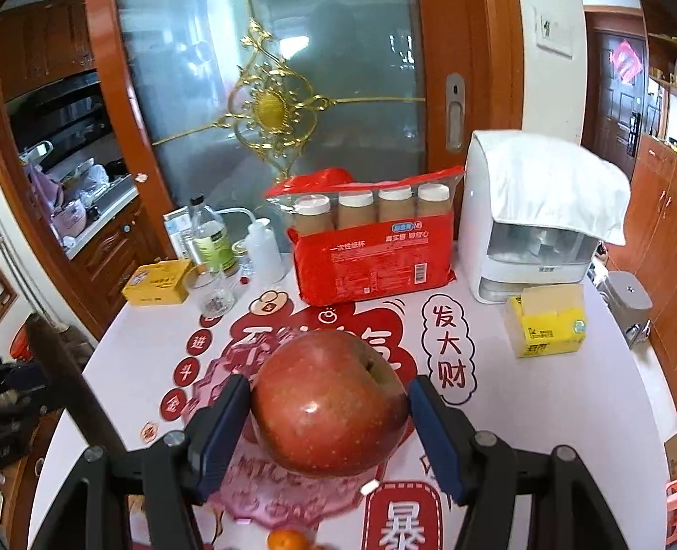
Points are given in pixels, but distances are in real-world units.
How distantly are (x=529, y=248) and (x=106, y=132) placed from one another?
2.54 m

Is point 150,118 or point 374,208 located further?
point 150,118

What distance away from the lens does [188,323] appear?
548 millimetres

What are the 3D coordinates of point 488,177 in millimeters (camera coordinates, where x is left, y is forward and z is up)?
(-202, 349, 135)

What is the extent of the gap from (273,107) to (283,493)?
2.103 ft

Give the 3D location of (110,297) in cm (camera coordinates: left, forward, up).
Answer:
(118.5, 121.3, -8.8)

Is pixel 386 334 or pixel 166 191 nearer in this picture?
pixel 386 334

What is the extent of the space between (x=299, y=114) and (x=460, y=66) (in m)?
0.32

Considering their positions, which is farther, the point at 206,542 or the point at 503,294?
the point at 503,294

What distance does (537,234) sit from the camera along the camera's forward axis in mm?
398

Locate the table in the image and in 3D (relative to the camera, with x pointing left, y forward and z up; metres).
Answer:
(547, 403), at (-0.320, 0.337, -0.185)

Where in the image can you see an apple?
(328, 403)

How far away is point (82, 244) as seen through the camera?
1.02 meters

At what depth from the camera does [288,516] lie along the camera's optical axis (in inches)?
10.65

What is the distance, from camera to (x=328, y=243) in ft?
1.51

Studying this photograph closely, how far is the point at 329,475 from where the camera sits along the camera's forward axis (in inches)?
3.72

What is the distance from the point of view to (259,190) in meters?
0.64

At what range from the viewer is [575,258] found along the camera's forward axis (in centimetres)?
40.0

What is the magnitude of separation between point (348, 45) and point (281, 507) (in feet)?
2.39
